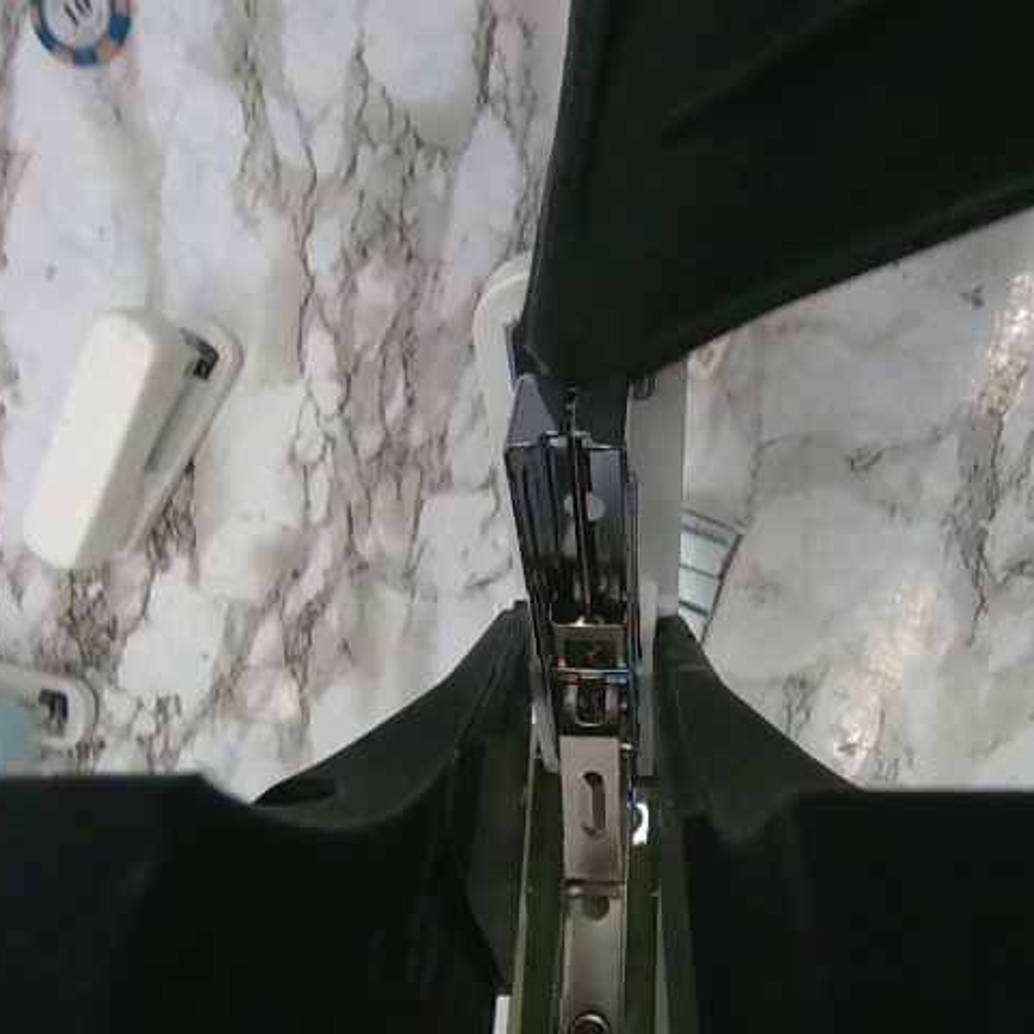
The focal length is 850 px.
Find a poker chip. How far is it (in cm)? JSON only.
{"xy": [82, 33], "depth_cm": 32.3}
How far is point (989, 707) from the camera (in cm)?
31.7
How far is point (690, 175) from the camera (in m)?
0.09
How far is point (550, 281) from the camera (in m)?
0.10
